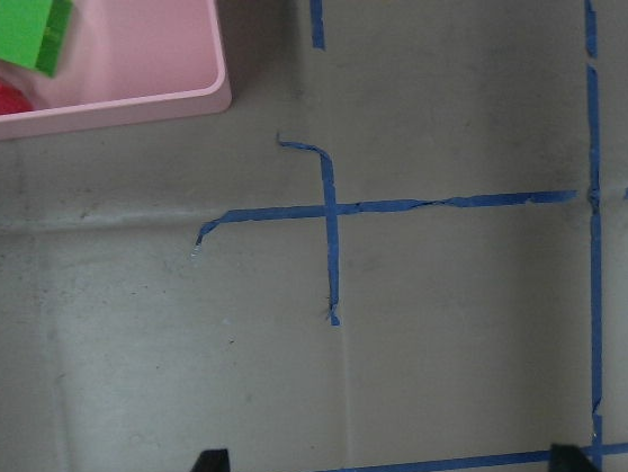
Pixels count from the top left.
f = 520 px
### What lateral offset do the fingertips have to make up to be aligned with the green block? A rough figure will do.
Best guess: 25 cm to the left.

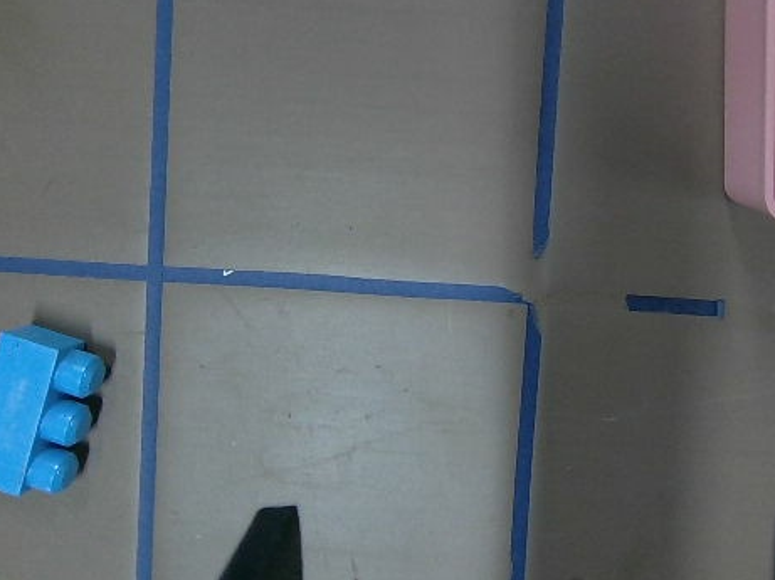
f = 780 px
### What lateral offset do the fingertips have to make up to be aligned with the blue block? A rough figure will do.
Best guess: 28 cm to the left.

